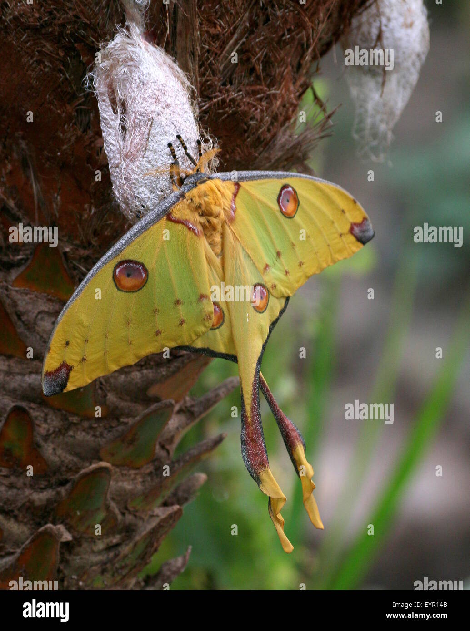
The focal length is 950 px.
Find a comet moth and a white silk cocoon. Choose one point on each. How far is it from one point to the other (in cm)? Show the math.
Comet moth: at (187, 279), depth ≈ 43.9 cm
White silk cocoon: at (142, 118), depth ≈ 42.0 cm
Difference across the image ≈ 7.3 cm
Depth difference = 43.9 − 42.0 = 1.9 cm
Distance = √(difference across the image² + depth difference²) = √(7.3² + 1.9²) = 7.5 cm
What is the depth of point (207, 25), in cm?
42.6
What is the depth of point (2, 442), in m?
0.437
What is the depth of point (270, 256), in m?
0.466
